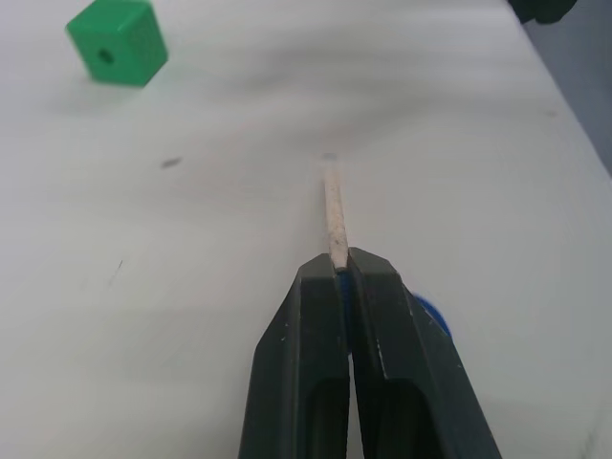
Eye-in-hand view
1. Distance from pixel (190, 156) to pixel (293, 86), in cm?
~6.1 centimeters.
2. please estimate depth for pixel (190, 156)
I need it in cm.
~15.7 centimeters.
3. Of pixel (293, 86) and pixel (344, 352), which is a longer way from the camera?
Pixel (293, 86).
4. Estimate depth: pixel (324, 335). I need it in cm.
~6.3 centimeters.
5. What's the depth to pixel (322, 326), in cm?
~6.5 centimeters.
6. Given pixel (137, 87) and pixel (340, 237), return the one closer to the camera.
Pixel (340, 237).
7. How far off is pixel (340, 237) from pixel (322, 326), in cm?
~4.4 centimeters.
